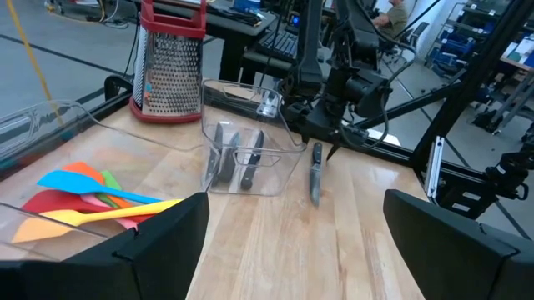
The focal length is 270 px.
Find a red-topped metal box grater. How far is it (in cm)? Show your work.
Position in the image: (168, 80)
Edge pixels: (164, 121), (170, 16)
Span in pixels = sqrt((170 - 164)**2 + (121 - 16)**2) = 105 px
True span ~ 20.8 cm
Depth = focal length * true span / span in pixels = 270 * 20.8 / 105 = 53.5 cm
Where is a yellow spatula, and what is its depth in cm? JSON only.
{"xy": [36, 228], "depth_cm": 32.0}
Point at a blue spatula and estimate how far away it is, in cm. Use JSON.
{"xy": [68, 182], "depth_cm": 36.1}
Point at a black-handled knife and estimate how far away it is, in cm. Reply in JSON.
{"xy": [225, 176], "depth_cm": 42.9}
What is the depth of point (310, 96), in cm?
66.2
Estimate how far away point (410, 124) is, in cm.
354.6
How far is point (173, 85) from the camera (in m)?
0.556
